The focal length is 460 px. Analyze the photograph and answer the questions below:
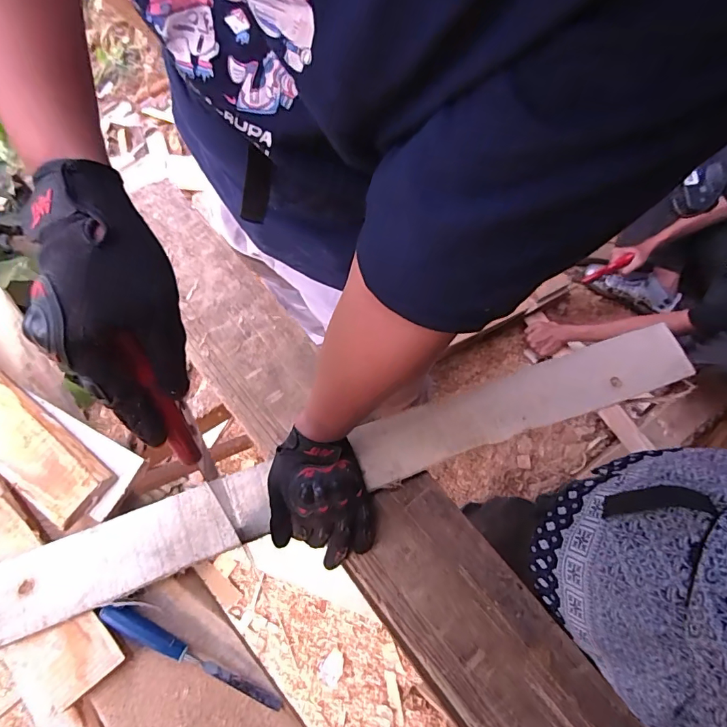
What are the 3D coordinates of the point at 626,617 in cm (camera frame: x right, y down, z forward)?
(24.8, 24.5, 44.9)

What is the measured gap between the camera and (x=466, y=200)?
0.239 meters

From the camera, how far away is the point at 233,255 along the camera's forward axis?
708 millimetres

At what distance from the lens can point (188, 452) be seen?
341mm

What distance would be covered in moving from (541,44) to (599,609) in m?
0.498

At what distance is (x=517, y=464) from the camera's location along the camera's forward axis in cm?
127.5

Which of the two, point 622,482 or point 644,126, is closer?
point 644,126

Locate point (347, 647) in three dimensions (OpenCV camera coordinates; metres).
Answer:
(-0.045, 0.739, 1.126)

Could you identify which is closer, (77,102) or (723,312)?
(77,102)

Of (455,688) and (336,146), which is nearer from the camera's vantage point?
(336,146)

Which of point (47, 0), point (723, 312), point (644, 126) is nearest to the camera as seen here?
point (644, 126)

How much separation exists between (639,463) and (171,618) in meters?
0.573

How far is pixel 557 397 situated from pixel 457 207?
0.482m

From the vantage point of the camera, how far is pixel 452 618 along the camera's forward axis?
531mm

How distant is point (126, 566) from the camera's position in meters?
0.489

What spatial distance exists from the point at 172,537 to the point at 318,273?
35.9cm

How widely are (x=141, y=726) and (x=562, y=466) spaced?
3.659ft

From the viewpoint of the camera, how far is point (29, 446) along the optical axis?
528 millimetres

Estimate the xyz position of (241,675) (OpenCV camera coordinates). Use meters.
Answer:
(-0.139, 0.355, 0.476)

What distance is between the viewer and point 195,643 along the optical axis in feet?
1.592

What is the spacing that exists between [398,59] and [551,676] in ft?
1.987

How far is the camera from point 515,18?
7.48 inches

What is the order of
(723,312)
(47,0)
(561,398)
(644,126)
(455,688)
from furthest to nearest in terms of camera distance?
(723,312), (561,398), (455,688), (47,0), (644,126)
